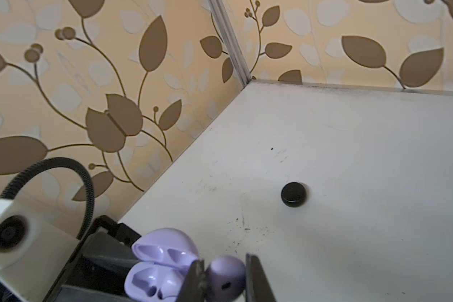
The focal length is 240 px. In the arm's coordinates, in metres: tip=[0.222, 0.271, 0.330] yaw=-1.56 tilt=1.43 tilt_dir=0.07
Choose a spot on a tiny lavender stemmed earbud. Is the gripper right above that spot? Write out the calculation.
Tiny lavender stemmed earbud: at (224, 279)
Spot straight below the gripper: (221, 272)
Error right in the picture: about 0.002 m
Error up in the picture: about -0.003 m
Picture right, in the arm's axes = (cos(yaw), sin(yaw)) = (cos(-1.56), sin(-1.56)) = (0.011, -1.000)
Picture up, in the arm's axes = (-sin(yaw), cos(yaw)) = (1.000, 0.011)
Move = error right * picture right + error up * picture up = 0.002 * (0.011, -1.000) + (-0.003) * (1.000, 0.011) = (-0.003, -0.002) m
Goal = tip + move = (0.222, 0.271) + (-0.003, -0.002) = (0.219, 0.269) m
Distance to move = sqrt((-0.003)^2 + (-0.002)^2) = 0.004 m
Lined up (within 0.02 m)? 0.004 < 0.02, so yes
